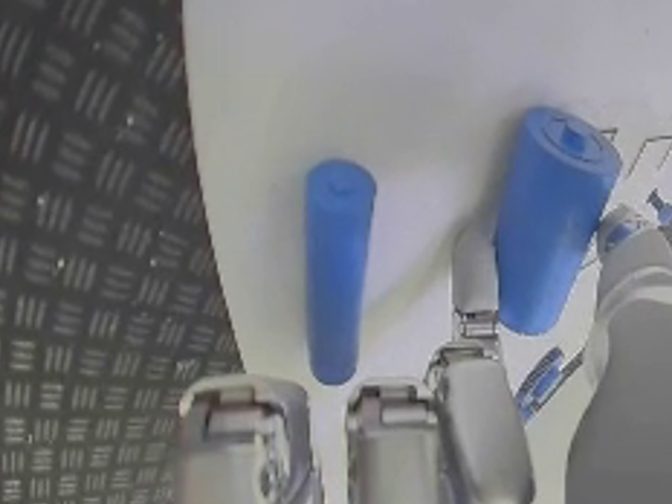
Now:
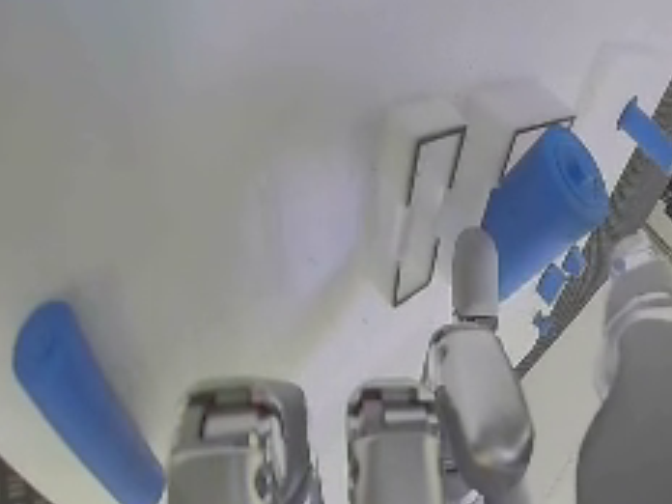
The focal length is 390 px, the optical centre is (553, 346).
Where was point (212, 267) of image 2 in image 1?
[436, 189]
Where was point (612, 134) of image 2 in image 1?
out of view
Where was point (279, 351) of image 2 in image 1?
[444, 283]
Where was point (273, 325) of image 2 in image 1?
[450, 257]
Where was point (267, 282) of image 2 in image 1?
[462, 217]
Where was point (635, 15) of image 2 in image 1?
out of view
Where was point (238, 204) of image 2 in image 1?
[469, 144]
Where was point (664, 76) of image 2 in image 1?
out of view
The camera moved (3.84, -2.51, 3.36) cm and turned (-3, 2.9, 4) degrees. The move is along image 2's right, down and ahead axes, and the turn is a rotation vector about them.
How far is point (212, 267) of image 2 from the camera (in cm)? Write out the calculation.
Same point in image 1: (436, 189)
Lens distortion: too large to triangulate
Depth ~ 7.2 cm
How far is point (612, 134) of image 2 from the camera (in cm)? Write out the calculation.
Same point in image 1: out of view, so can't triangulate
Depth ~ 24.7 cm
